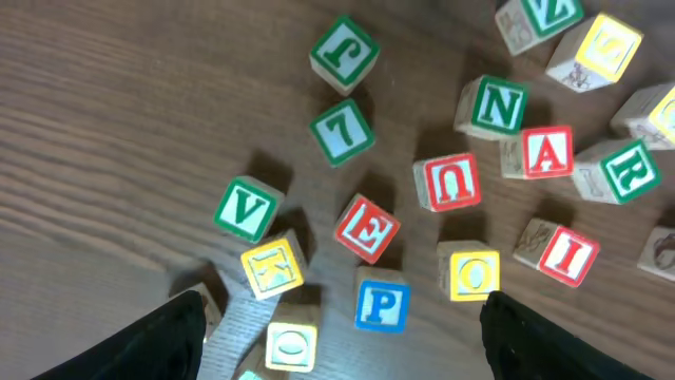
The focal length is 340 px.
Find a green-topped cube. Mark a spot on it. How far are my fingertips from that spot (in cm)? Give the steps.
Where the fingertips would meet: pixel (336, 311), depth: about 9.5 cm
Green-topped cube: pixel (345, 52), depth: about 19.4 cm
Forward = object depth - fingertip depth = 19.4 - 9.5 = 9.9 cm
Right of the fingertips: about 0.4 cm
Down from the fingertips: about -11.2 cm
Total distance = sqrt(forward^2 + right^2 + down^2) = sqrt(9.9^2 + 0.4^2 + (-11.2)^2) = 15.0 cm
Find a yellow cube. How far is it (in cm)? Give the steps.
Position in the image: (272, 262)
Edges: (266, 243), (284, 291)
Apparent size = sqrt((284 - 266)^2 + (291 - 243)^2) = 51 px
Physical size: about 3.1 cm
Distance = focal length * physical size / apparent size = 340 * 3.1 / 51 = 20.7 cm
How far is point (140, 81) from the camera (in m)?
0.224
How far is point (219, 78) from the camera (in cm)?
22.4
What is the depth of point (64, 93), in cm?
22.4
